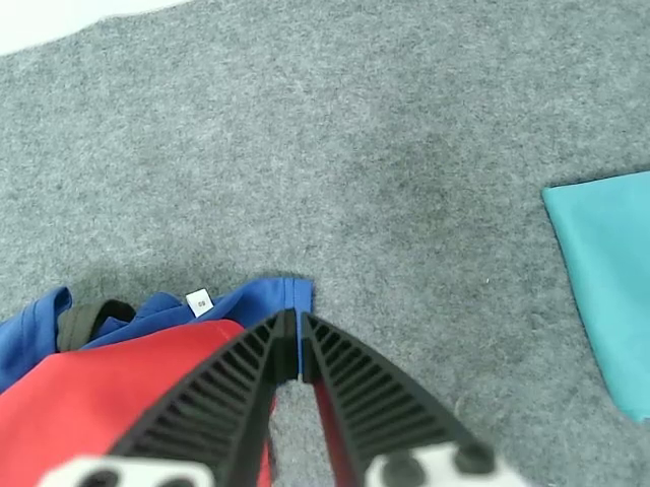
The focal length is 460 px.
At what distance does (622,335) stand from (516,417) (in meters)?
0.085

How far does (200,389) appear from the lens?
97 millimetres

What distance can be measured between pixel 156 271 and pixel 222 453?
26.9 cm

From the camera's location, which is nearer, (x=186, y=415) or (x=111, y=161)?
(x=186, y=415)

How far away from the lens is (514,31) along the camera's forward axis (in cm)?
34.3

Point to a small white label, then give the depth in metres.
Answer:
(200,301), 0.298 metres

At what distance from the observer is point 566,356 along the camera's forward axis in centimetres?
29.5

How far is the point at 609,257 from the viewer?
0.301 m

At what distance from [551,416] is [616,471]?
4.9cm

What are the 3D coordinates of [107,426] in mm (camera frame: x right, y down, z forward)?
(-99, 84, 212)

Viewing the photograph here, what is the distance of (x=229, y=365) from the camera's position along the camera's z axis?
4.16 inches

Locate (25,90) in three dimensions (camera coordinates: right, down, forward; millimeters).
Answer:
(-239, -124, 369)

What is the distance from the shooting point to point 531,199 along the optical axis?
317 mm

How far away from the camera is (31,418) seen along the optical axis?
198 mm

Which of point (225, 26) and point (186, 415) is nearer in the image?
point (186, 415)

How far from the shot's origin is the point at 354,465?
0.078 metres

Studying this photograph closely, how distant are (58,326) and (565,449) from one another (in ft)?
1.025

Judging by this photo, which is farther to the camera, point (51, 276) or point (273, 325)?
point (51, 276)
